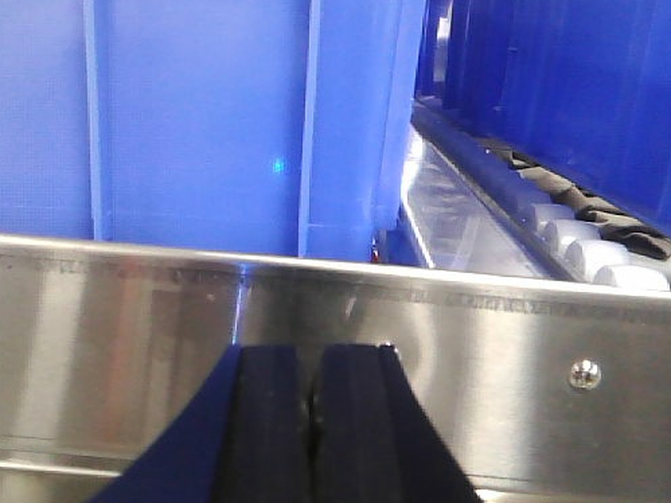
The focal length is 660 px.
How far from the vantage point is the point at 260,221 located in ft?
0.769

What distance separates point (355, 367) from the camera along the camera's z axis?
10.2cm

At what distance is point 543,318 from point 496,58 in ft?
1.356

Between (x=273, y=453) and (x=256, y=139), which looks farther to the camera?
(x=256, y=139)

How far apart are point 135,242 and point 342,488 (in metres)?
0.162

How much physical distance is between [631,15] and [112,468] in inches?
13.63

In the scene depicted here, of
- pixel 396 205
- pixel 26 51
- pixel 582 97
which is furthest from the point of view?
pixel 582 97

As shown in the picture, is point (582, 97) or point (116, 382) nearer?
point (116, 382)

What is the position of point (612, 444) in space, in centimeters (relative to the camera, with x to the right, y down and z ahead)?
(8.3, 5.8, 21.3)

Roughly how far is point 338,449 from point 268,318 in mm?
126

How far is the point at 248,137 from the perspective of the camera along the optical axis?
225 mm

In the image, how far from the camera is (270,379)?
0.100 m

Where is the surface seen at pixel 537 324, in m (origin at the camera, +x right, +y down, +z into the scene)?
(0.061, 0.022, 0.209)

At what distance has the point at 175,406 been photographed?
215mm

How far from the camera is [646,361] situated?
21.0 centimetres

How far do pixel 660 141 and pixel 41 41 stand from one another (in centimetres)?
26.8

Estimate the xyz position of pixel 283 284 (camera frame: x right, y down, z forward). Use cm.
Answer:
(-1.7, 1.0, 20.9)

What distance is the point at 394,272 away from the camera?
206 millimetres

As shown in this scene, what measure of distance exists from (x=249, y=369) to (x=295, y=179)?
0.134 m

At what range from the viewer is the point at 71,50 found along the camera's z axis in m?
0.205

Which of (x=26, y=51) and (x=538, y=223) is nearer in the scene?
(x=26, y=51)

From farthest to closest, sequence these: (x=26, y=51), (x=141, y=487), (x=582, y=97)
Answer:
(x=582, y=97), (x=26, y=51), (x=141, y=487)

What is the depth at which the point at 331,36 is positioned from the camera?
0.692 ft
